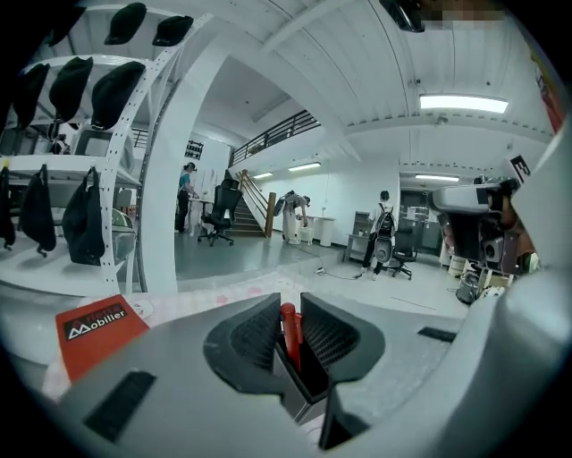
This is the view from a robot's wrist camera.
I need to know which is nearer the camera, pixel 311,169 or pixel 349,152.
Of pixel 311,169 and pixel 349,152, the camera is closer to pixel 349,152.
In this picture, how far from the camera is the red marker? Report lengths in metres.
In camera coordinates, the red marker has a depth of 0.09 metres.
